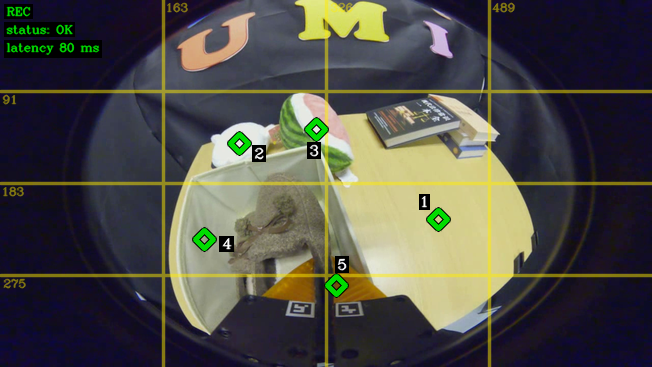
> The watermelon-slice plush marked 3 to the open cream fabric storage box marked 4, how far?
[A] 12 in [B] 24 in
[A] 12 in
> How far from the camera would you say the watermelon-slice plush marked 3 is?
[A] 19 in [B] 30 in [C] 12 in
[C] 12 in
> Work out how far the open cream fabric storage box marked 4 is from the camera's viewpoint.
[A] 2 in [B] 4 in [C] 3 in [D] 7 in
[D] 7 in
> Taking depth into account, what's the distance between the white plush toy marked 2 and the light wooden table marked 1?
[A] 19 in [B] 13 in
[A] 19 in
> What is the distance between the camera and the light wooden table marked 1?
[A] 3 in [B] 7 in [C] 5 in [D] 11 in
[D] 11 in
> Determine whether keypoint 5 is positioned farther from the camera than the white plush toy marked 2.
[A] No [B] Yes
[A] No
